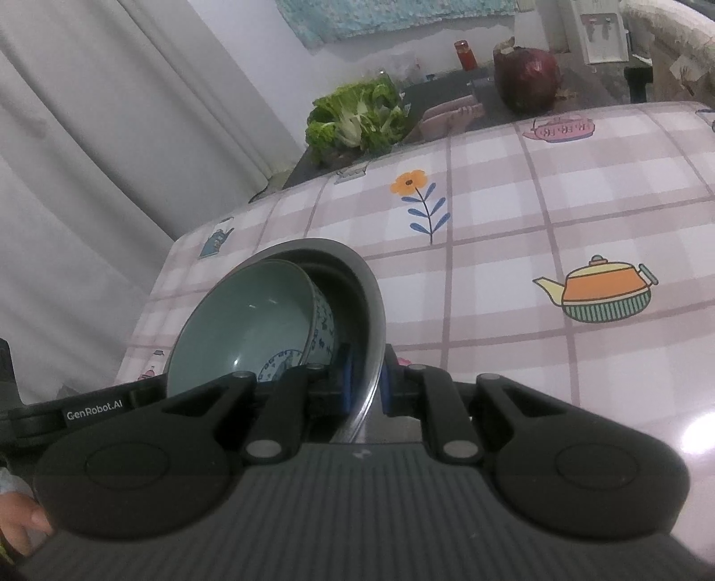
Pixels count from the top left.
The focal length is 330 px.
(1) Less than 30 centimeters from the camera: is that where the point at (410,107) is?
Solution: nope
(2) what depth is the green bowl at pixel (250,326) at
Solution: about 19.8 centimeters
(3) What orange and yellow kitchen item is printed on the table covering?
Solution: a teapot
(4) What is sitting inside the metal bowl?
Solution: a pale green bowl
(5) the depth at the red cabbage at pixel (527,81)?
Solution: about 32.3 centimeters
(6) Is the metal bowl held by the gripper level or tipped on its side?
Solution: tipped on its side
